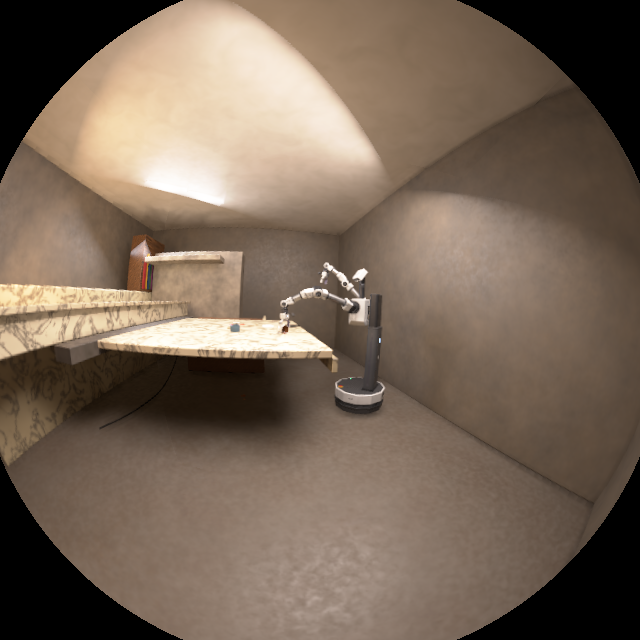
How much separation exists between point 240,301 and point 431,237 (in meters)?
3.432

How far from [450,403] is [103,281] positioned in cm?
565.0

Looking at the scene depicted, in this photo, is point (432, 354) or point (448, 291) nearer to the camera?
point (448, 291)

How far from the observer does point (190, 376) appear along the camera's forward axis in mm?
2666

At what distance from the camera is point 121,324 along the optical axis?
1.431m

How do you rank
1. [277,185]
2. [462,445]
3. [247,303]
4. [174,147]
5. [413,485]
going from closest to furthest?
[413,485] < [462,445] < [174,147] < [277,185] < [247,303]

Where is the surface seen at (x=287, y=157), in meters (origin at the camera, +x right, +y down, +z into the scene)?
(-0.409, -2.046, 2.068)

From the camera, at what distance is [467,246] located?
5.249 ft

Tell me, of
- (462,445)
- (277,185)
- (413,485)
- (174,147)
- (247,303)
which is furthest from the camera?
(247,303)

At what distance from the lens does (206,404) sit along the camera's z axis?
1959mm

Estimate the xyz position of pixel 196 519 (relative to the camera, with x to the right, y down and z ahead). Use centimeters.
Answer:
(-65.9, 106.4, 60.8)

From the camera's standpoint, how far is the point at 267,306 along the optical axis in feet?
16.324

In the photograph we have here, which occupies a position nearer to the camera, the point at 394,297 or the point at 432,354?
the point at 432,354

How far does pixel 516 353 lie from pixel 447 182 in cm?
189.6

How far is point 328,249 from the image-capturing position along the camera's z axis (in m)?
5.232

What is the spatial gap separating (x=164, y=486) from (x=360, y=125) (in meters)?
3.376

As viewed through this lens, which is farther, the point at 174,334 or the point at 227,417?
the point at 227,417

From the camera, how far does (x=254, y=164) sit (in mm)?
2167

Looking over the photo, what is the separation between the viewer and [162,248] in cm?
355.7

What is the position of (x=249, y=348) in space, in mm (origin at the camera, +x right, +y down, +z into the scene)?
(-431, 174, 1227)

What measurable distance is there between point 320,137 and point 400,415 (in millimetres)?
3162

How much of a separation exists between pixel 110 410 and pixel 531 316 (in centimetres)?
389.8

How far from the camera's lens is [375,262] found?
135.55 inches
